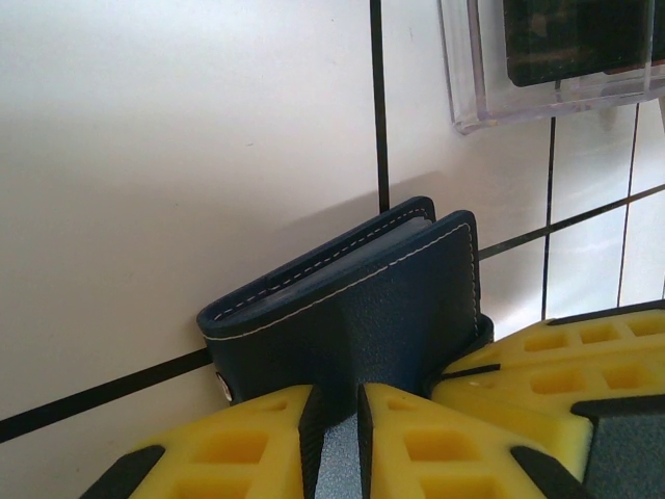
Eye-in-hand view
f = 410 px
Distance, please: fingertips to the card holder seen at column 364, row 301. Answer in inches. Round it.

About 1 inch.

Tell me the gap between the fingertips and the black card seen at column 577, row 42. Answer in inches. Round it.

About 5 inches.

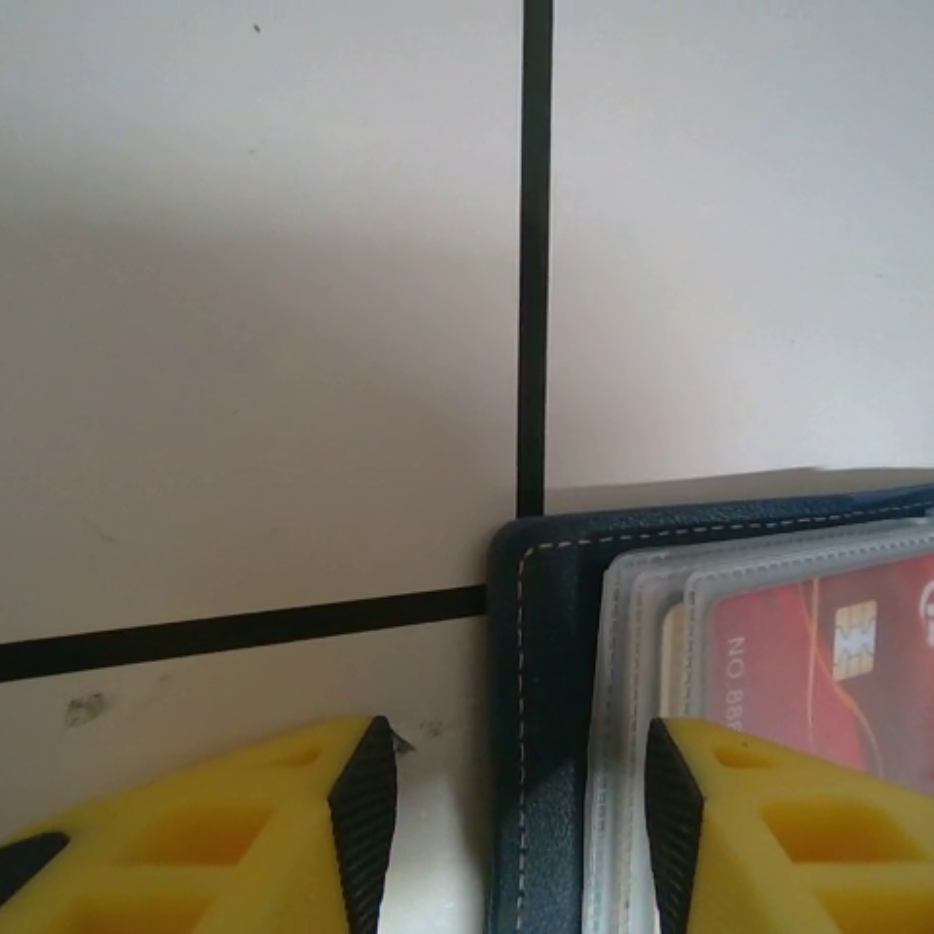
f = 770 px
Distance, please: fingertips to the red credit card seen at column 841, row 662. Answer in inches. Round it.

About 2 inches.

